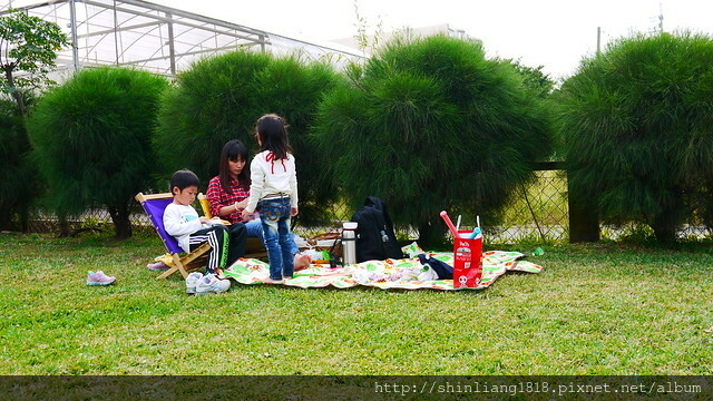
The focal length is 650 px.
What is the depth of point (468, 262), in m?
4.449
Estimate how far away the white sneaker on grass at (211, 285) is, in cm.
470.7
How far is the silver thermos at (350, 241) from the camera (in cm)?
580.1
